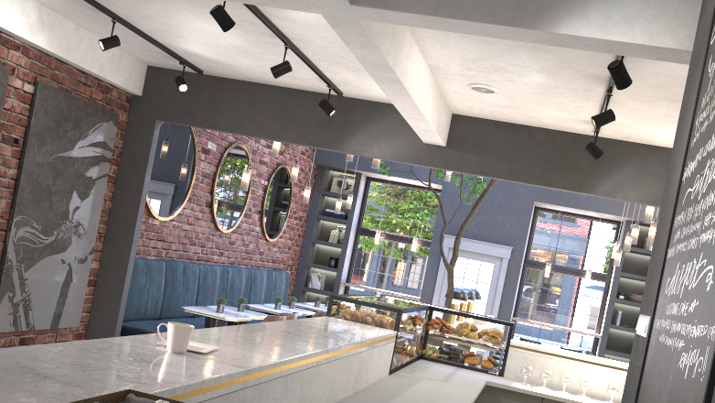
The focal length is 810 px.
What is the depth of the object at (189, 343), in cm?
285.3
